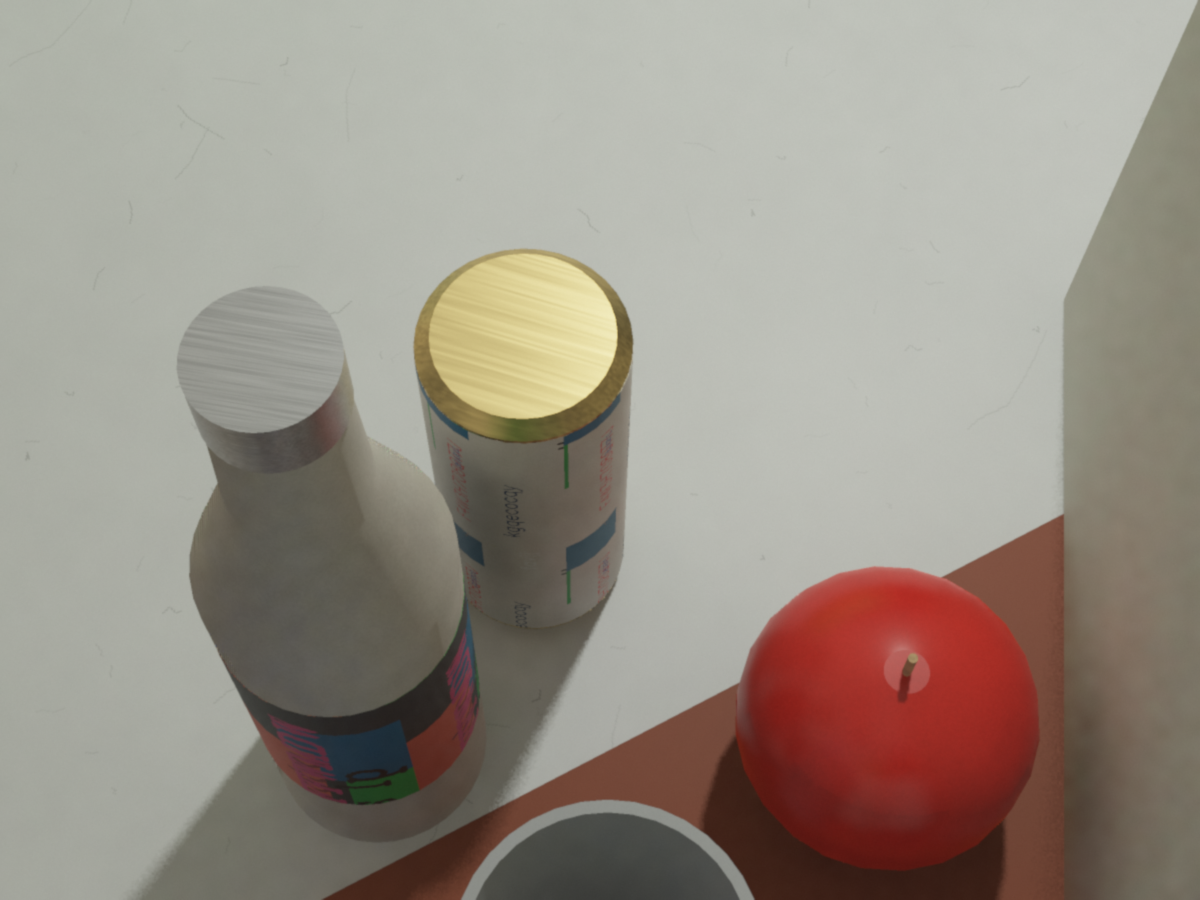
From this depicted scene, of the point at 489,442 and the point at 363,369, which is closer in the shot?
the point at 489,442

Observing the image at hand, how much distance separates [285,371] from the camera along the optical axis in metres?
0.343

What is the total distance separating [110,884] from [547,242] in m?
0.241

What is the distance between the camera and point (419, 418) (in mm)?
597

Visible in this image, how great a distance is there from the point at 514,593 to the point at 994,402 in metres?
0.170

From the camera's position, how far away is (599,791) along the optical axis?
0.545 meters

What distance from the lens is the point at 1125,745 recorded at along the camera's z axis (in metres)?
0.482

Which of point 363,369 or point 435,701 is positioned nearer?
point 435,701

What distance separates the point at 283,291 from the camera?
1.149ft

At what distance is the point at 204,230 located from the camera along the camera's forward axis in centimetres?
62.6

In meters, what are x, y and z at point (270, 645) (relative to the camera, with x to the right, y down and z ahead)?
(-0.070, 0.042, 0.408)

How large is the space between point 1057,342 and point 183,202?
28.8cm

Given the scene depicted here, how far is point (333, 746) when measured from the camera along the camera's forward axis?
0.456 metres

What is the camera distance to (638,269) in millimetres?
621

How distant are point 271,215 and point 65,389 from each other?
88 millimetres

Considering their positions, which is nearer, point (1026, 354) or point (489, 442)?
point (489, 442)

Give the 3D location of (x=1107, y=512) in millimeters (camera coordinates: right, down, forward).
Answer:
(140, 17, 526)
